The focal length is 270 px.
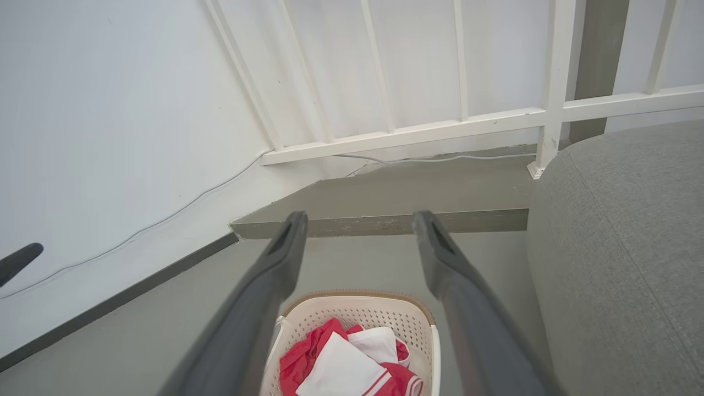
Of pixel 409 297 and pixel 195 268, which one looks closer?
pixel 409 297

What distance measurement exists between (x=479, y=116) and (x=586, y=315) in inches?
21.80

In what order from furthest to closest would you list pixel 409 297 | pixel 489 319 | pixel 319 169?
pixel 319 169
pixel 409 297
pixel 489 319

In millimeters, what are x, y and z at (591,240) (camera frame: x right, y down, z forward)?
(249, 45, 275)

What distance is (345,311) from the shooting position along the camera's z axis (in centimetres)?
52.7

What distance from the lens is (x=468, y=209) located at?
0.68 metres

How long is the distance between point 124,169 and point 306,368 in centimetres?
73.8

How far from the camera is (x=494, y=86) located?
72.3cm

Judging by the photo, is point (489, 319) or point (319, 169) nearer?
point (489, 319)

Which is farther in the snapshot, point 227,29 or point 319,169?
point 319,169

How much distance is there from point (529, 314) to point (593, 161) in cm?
31.8

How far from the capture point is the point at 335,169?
3.469 feet

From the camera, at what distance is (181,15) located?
0.67 m

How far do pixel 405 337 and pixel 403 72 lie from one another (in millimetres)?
640

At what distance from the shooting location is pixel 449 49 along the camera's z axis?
0.67 meters

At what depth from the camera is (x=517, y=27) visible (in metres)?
0.65

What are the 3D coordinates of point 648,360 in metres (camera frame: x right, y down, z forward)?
(0.215, 0.119, 0.182)

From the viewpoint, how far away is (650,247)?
22.2cm

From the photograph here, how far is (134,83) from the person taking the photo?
0.68 m

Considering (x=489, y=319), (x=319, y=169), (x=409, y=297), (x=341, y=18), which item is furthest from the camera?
(x=319, y=169)

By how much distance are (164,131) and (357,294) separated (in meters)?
0.71

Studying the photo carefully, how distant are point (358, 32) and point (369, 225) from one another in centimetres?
52.3

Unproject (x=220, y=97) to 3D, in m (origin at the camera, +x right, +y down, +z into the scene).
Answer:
(-0.393, -0.297, 0.797)
